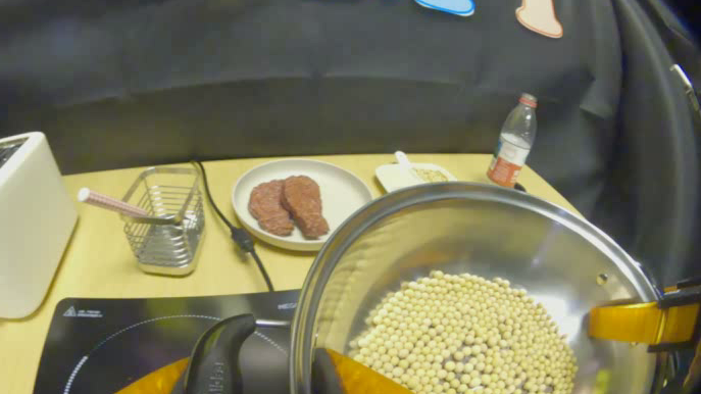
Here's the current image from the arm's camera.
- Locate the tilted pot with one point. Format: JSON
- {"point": [478, 251]}
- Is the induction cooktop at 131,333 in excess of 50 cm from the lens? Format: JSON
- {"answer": false}
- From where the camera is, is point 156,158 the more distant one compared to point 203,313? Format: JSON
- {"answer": true}
